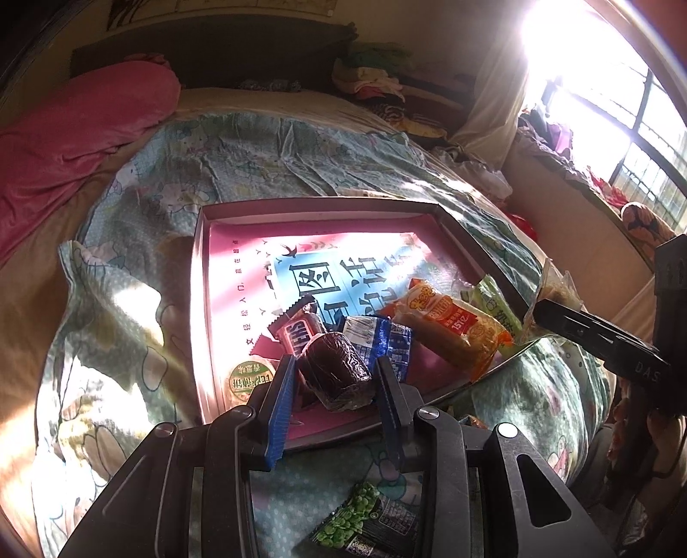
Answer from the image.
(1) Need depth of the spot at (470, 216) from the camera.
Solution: roughly 43 cm
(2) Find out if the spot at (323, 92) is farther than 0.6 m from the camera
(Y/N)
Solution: Y
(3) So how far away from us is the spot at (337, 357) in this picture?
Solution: roughly 11 cm
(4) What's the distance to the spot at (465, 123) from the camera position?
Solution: roughly 139 cm
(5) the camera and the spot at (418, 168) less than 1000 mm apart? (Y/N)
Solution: Y
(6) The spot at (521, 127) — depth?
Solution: roughly 125 cm
